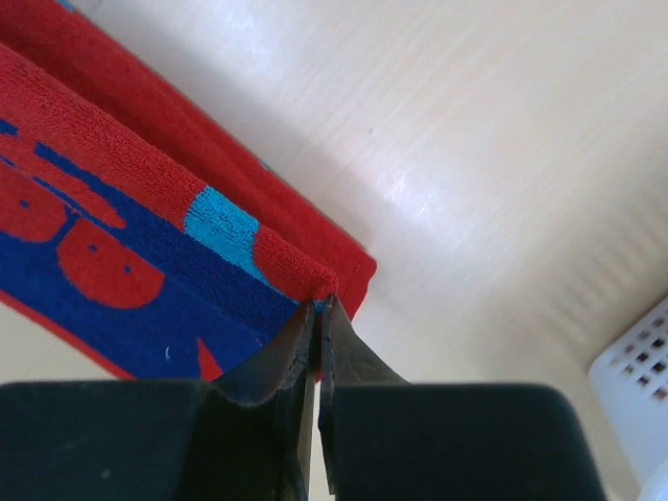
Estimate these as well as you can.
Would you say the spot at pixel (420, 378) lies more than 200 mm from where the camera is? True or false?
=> True
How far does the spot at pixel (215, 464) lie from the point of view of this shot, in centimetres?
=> 3.6 cm
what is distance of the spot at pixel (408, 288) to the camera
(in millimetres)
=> 237 mm
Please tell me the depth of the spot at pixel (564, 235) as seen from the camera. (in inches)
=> 9.0 in
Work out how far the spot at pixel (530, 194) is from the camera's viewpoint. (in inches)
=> 8.8 in
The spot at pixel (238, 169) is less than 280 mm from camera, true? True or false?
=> True
